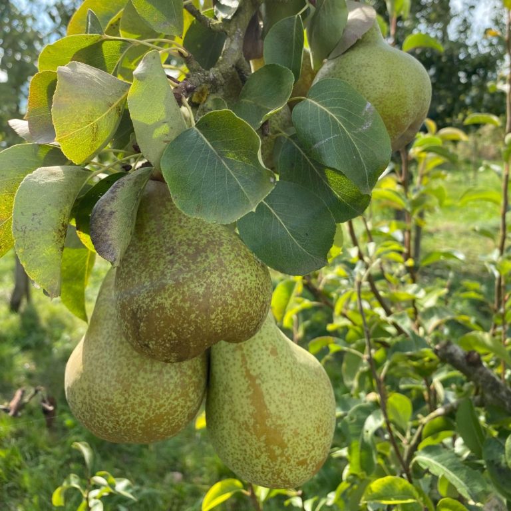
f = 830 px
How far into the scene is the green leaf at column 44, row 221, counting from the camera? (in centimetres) 37.7 cm
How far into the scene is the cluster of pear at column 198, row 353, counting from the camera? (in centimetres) 41.9 cm
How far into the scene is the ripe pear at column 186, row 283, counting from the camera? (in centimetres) 39.6 cm
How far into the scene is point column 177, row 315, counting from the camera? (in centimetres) 39.6 cm
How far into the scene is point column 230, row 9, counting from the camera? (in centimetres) 43.2 cm
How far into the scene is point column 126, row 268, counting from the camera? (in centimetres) 41.3 cm
